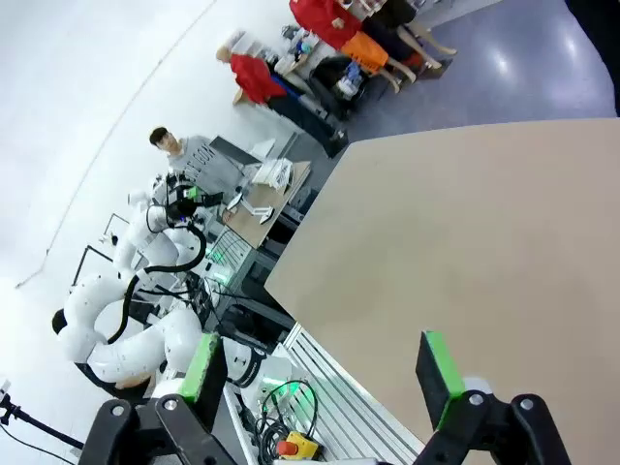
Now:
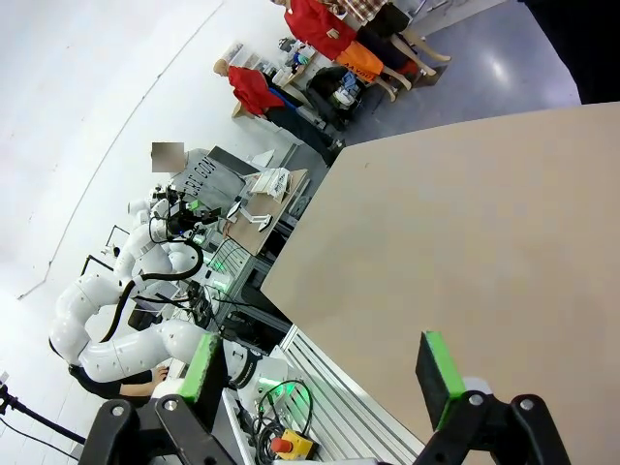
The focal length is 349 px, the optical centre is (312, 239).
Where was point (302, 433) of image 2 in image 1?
[307, 435]
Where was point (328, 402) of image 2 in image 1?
[333, 403]
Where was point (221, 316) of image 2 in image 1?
[221, 309]
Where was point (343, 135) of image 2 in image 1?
[345, 125]
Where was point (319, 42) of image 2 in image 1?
[324, 31]
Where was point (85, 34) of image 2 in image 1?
[86, 20]
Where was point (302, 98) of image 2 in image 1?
[305, 87]
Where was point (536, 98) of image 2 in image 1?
[542, 98]
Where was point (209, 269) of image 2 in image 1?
[209, 261]
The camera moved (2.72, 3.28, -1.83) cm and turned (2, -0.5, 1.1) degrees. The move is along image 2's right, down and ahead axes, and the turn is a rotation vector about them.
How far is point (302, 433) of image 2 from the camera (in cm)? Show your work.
Match in image 1: (307, 435)
Lens distortion: too large to triangulate
Depth by eye ≈ 82.2 cm
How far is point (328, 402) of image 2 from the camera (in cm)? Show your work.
Match in image 1: (333, 403)
Lens distortion: too large to triangulate
Depth by eye ≈ 82.3 cm
